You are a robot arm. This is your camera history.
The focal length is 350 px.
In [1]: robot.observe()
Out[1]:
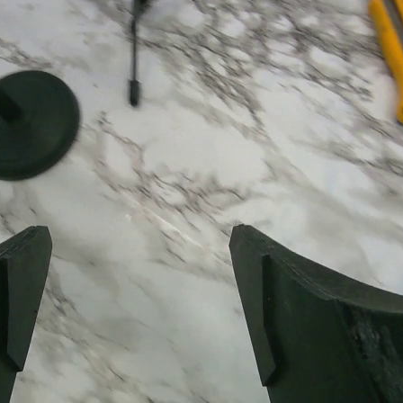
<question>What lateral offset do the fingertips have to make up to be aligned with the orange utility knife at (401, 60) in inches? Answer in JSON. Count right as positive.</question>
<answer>{"right_in": 8.0}</answer>
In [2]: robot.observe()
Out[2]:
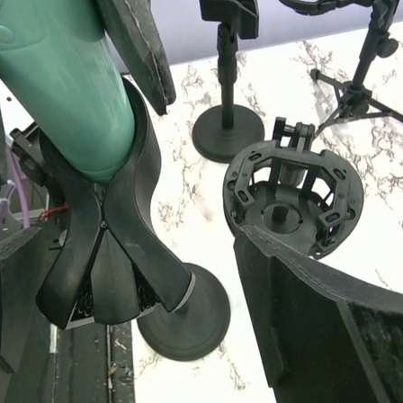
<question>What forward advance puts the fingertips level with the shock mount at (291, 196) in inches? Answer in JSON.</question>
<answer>{"value_in": 4.5}</answer>
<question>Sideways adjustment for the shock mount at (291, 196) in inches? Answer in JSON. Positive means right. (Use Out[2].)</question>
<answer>{"right_in": 5.1}</answer>
